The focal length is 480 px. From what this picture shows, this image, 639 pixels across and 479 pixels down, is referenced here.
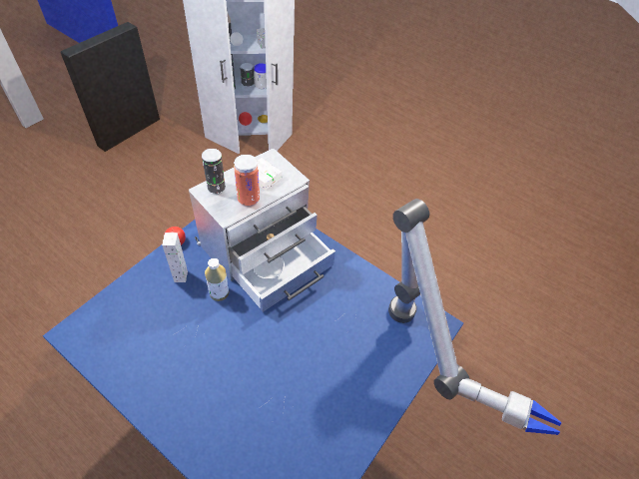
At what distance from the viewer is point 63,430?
71.41 inches

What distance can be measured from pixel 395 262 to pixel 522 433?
0.925 metres

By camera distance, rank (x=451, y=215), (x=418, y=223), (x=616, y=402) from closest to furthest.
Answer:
1. (x=418, y=223)
2. (x=616, y=402)
3. (x=451, y=215)

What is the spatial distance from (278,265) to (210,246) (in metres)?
0.227

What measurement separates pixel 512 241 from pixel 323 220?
1.005m

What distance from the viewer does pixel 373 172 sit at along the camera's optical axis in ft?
9.181

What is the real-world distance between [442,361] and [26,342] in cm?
174.7

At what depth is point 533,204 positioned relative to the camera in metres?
2.714

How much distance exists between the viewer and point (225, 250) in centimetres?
142.3

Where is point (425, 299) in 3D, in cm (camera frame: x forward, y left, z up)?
(123.5, -27.5, -15.6)

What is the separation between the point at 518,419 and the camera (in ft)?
3.839

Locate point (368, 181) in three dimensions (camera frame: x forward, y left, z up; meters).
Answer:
(2.749, -0.284, 0.336)

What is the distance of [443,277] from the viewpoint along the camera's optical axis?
7.739 feet

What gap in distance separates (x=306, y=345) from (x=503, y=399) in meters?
0.556

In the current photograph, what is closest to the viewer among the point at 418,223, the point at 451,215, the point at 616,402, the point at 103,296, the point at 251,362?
the point at 418,223

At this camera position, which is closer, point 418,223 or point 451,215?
point 418,223

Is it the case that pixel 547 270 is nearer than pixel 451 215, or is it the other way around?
pixel 547 270

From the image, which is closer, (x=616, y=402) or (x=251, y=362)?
(x=251, y=362)

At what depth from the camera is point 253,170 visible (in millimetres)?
1287

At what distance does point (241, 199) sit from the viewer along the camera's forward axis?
1366 millimetres

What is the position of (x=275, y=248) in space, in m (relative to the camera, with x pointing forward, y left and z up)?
(1.476, 0.137, -0.029)

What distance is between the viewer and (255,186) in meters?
1.333

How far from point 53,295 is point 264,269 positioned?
3.938 ft
